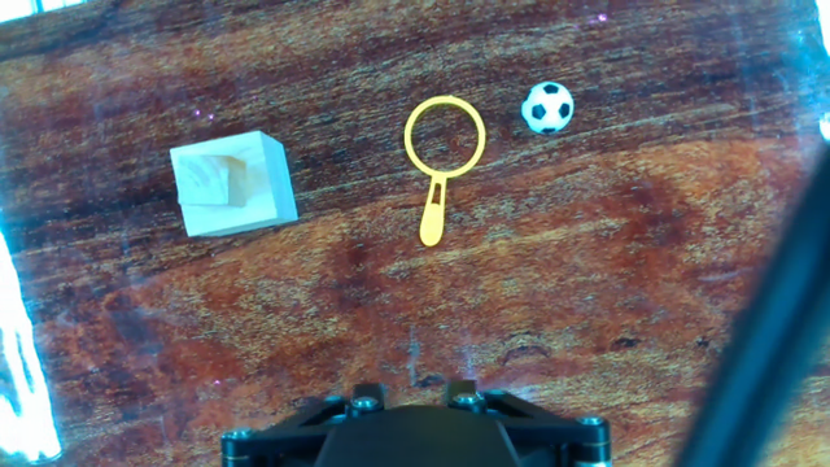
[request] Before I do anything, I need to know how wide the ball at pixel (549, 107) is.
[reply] 1.3 inches
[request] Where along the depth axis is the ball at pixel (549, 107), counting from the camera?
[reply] 15.3 inches
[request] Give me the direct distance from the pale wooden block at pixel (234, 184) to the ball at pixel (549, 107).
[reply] 8.2 inches
